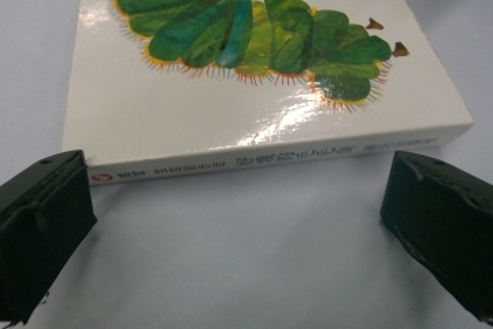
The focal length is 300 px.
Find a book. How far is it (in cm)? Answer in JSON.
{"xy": [222, 85], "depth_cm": 8.8}
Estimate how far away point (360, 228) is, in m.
0.095
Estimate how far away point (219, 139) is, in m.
0.082
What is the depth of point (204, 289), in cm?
9.0
